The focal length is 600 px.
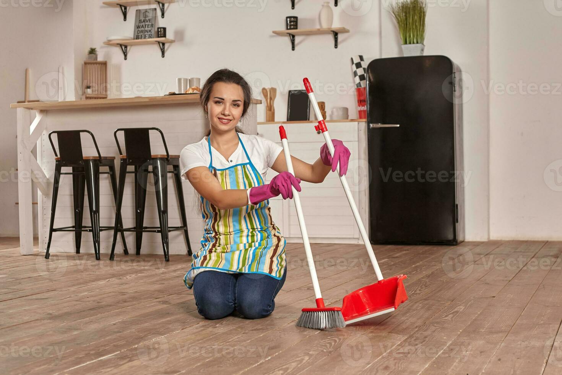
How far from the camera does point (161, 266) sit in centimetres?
363

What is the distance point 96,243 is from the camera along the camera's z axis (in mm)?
4051

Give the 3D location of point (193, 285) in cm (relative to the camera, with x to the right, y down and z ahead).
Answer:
(-33, 37, 229)

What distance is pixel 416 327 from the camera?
2.03m

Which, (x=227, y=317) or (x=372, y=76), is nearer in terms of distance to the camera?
(x=227, y=317)

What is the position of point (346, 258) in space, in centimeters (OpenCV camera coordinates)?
(43, 47, 399)

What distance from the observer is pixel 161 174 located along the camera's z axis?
3877mm

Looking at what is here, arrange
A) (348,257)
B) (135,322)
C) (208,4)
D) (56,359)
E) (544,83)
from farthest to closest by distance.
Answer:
(208,4) → (544,83) → (348,257) → (135,322) → (56,359)

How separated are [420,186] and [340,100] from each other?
1.17 m

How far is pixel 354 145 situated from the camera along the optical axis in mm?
4820

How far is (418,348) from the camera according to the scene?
69.7 inches

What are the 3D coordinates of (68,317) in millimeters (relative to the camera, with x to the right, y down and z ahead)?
(-812, 496, 2301)

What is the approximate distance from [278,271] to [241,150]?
50 centimetres

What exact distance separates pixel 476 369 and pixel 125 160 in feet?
9.64

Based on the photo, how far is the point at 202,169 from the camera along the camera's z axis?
2.21 metres

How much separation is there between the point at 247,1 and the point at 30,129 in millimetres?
2354

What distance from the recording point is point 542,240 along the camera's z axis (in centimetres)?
483

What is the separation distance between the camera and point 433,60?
4582mm

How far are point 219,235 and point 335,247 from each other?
2435mm

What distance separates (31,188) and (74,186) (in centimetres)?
40

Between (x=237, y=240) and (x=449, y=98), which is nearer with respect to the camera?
(x=237, y=240)

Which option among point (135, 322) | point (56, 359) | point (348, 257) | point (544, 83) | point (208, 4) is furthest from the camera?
point (208, 4)

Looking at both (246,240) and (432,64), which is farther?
(432,64)
